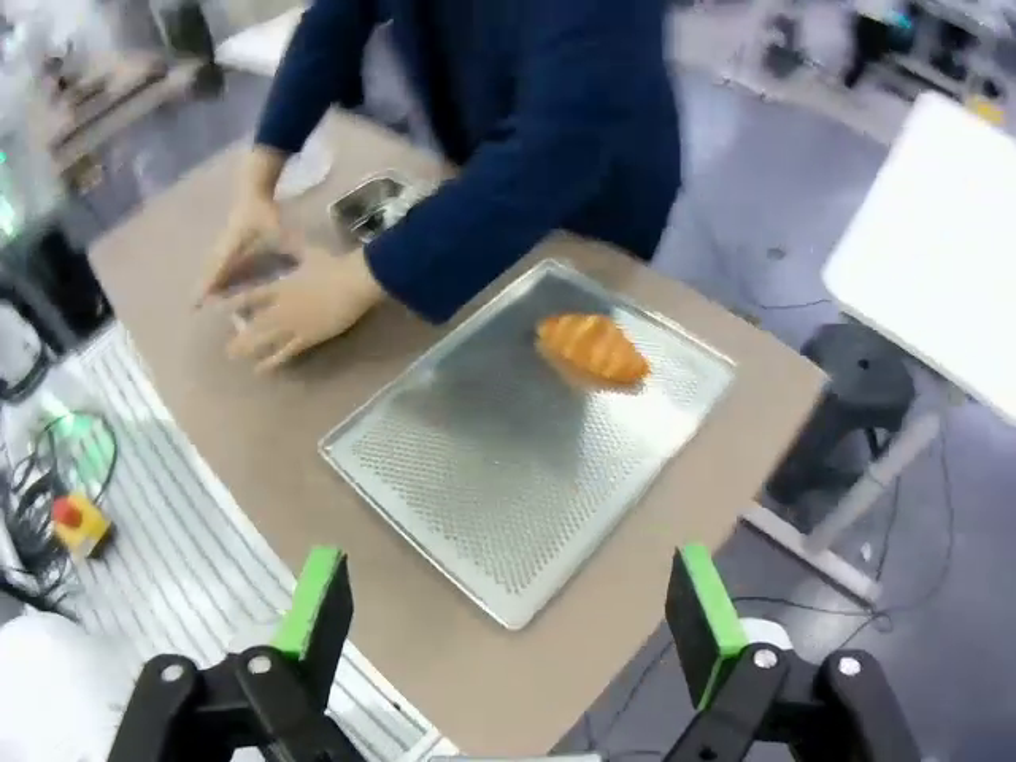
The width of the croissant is 6.9 cm.
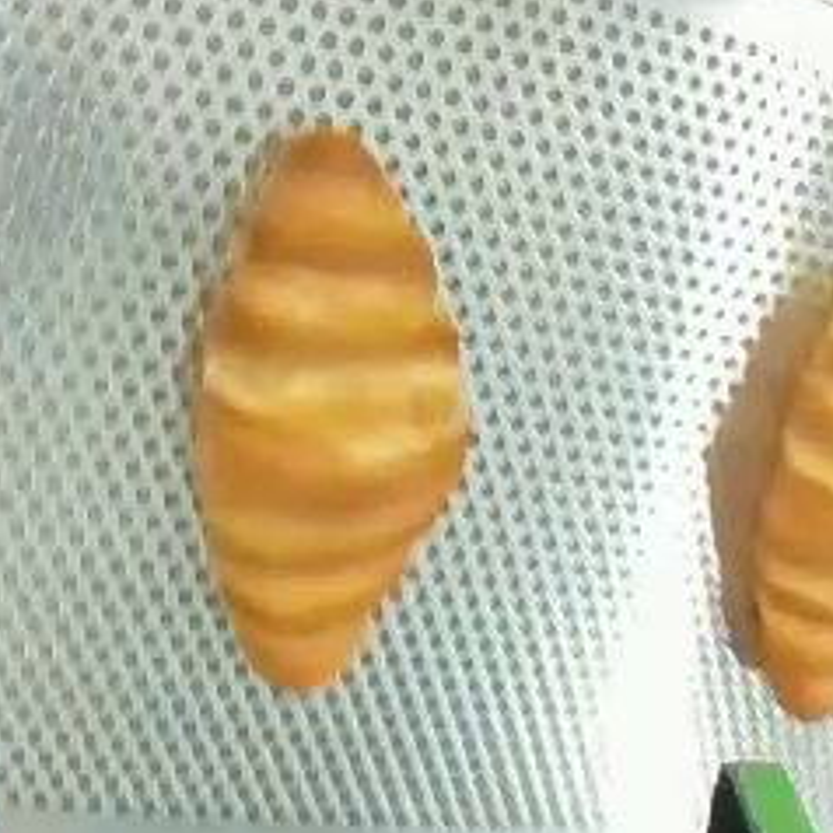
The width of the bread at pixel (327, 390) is 6.7 cm.
